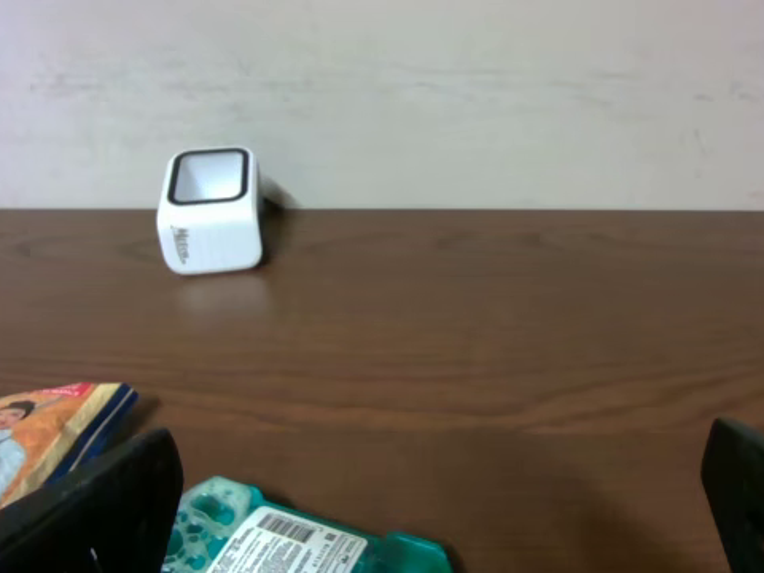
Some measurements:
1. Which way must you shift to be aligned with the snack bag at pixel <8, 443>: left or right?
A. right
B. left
B
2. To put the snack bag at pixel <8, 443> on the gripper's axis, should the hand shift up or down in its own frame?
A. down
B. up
A
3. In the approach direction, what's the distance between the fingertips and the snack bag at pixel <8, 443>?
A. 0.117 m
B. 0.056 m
A
